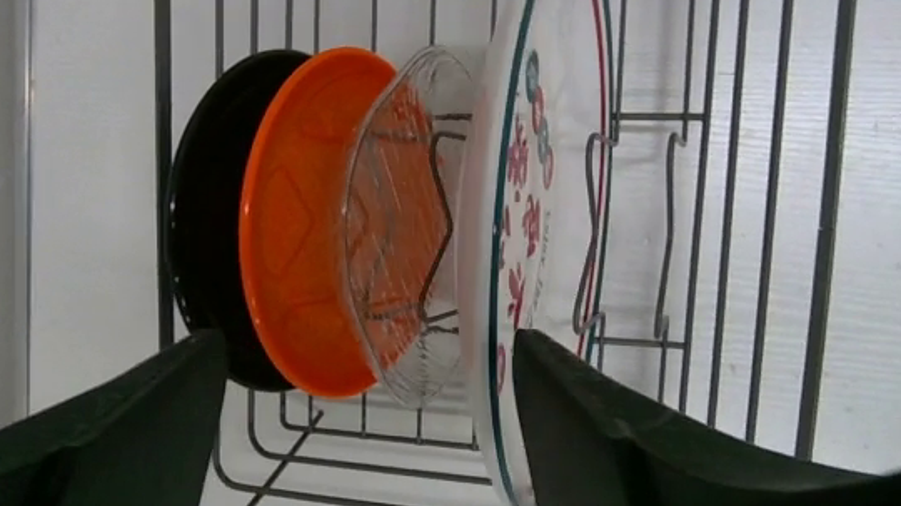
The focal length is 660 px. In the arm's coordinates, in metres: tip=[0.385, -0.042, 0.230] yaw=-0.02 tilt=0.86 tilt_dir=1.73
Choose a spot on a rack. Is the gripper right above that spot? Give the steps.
Rack: pixel (161, 112)
Spot straight below the gripper: (458, 284)
Offset right in the image: about -0.112 m
Offset up in the image: about 0.077 m
Image right, in the arm's axes = (cos(yaw), sin(yaw)) = (cos(-0.02), sin(-0.02)) = (1.000, -0.020)
Image up, in the arm's axes = (-sin(yaw), cos(yaw)) = (0.020, 1.000)
Move = offset right * image right + offset up * image up = -0.112 * (1.000, -0.020) + 0.077 * (0.020, 1.000) = (-0.110, 0.079) m
Goal = tip + move = (0.385, -0.042) + (-0.110, 0.079) = (0.275, 0.037) m
Length of the move = sqrt((-0.110)^2 + 0.079^2) = 0.135 m
Lined up (within 0.02 m)? 0.135 >= 0.02, so no
